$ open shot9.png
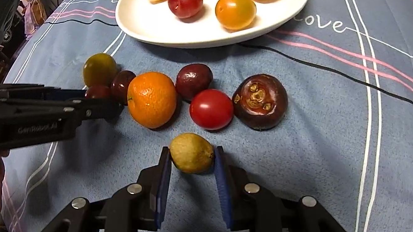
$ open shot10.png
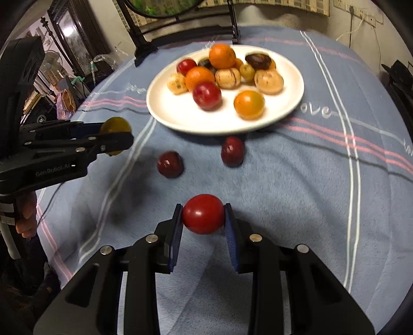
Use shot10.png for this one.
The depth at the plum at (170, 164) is 6.9 inches.
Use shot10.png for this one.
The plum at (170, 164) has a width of 1.2 inches.
